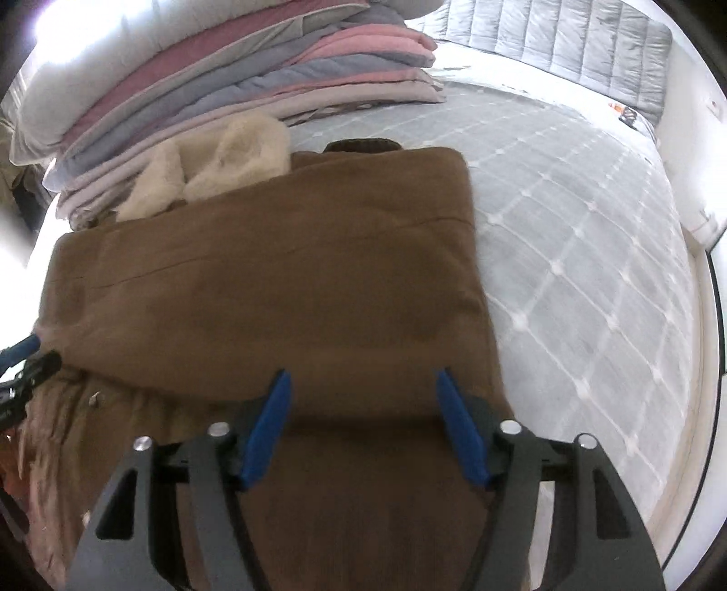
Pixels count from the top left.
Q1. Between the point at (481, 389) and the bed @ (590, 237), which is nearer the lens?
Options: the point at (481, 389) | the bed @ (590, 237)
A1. the point at (481, 389)

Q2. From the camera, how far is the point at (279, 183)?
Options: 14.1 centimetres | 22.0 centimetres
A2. 22.0 centimetres

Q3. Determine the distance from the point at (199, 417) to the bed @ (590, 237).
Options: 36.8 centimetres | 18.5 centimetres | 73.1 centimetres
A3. 36.8 centimetres

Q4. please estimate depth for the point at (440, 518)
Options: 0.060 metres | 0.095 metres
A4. 0.095 metres

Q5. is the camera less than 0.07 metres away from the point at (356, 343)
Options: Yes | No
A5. No

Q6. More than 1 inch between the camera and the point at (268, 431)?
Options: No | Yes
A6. Yes

